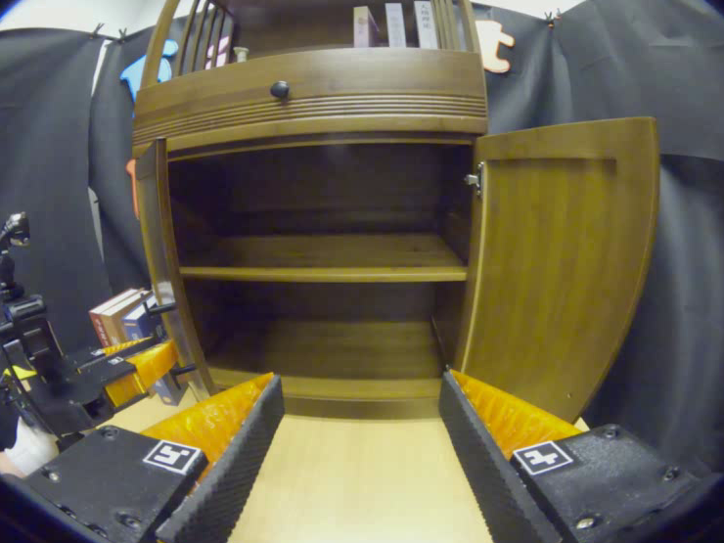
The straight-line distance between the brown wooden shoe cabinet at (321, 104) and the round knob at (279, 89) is 6.5 cm.
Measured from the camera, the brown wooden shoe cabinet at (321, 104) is 37.1 cm away.
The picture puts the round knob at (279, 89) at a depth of 35.1 cm.
